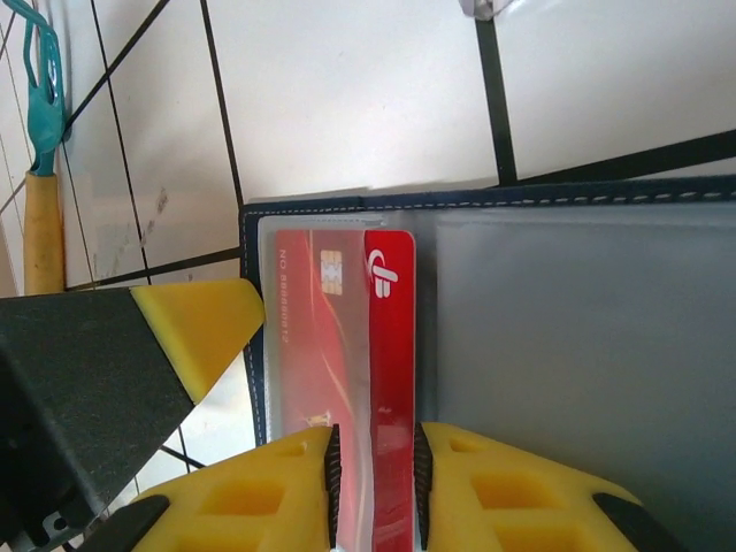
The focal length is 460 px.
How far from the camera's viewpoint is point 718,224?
2.67 inches

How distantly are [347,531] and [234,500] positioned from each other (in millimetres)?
59

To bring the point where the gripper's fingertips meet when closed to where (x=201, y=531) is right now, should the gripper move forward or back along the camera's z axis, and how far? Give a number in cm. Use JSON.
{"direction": "back", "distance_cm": 3.5}

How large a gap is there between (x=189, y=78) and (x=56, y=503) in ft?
0.473

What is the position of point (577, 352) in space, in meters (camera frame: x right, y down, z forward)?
(0.039, 0.013, 0.083)

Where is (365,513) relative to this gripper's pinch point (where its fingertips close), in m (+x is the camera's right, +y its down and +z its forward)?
(-0.003, 0.022, 0.017)

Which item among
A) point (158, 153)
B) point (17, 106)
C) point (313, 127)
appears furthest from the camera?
point (17, 106)

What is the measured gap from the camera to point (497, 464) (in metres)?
0.071

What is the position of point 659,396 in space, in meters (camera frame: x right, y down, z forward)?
(0.048, 0.019, 0.074)

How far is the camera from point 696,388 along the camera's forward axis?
71 millimetres

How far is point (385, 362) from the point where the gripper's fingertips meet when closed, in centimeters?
1.8

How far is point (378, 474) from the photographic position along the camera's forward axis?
0.103m

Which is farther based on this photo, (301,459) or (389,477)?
(389,477)

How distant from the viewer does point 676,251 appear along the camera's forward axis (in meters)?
0.072

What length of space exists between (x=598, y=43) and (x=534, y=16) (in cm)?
1.3

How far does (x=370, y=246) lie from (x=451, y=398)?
0.040m

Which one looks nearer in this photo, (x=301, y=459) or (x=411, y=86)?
(x=301, y=459)

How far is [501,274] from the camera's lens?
3.63 inches

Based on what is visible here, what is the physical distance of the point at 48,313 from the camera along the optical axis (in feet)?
0.356

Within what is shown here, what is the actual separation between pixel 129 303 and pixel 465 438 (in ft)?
0.293

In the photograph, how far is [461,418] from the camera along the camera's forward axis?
103 millimetres

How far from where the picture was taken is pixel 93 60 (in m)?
0.233

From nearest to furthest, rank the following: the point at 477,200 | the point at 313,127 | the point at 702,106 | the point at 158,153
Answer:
the point at 702,106
the point at 477,200
the point at 313,127
the point at 158,153

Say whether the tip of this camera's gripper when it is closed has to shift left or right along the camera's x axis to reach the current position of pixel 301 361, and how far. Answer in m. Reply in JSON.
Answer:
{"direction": "left", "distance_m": 0.021}

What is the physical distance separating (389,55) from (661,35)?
0.183 ft

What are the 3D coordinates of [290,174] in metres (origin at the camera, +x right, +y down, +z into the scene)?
(-0.023, -0.032, 0.137)

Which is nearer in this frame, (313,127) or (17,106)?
(313,127)
